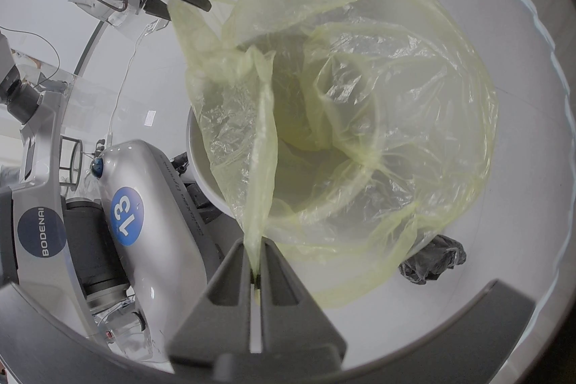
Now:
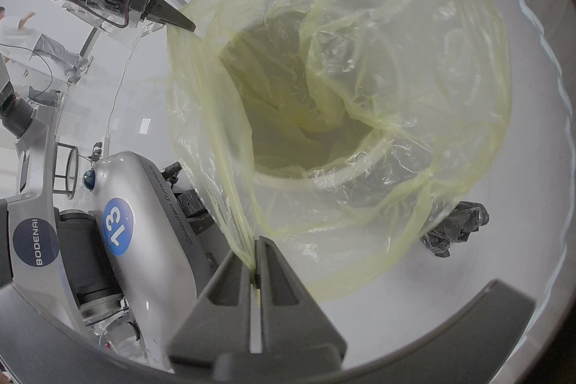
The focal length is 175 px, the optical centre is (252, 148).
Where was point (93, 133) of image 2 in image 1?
[98, 126]
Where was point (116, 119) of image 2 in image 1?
[120, 112]
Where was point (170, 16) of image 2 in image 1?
moved
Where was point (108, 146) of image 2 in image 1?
[112, 139]
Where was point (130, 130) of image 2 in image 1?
[135, 122]
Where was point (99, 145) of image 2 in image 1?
[102, 142]
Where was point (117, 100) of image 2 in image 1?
[122, 94]
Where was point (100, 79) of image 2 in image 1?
[107, 70]
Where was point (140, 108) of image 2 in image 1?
[143, 104]
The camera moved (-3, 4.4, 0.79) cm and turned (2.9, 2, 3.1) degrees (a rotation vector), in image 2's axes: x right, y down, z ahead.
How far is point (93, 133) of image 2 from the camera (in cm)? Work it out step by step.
Same point in image 1: (98, 126)
Lens distortion: too large to triangulate
Depth ≈ 95.4 cm
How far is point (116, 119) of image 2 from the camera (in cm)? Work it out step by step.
Same point in image 1: (120, 112)
Lens distortion: too large to triangulate
Depth ≈ 82.3 cm
